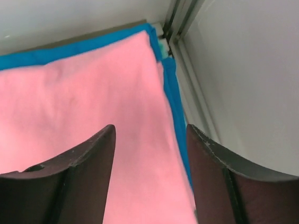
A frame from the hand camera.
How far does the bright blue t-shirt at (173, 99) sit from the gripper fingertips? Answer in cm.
10.1 centimeters.
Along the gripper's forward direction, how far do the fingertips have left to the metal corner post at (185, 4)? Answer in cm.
20.3 centimeters.
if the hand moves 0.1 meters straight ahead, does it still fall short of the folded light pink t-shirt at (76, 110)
No.
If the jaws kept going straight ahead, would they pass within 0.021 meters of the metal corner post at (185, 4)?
No.
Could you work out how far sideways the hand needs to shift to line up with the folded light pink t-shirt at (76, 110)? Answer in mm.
82 millimeters to the left.
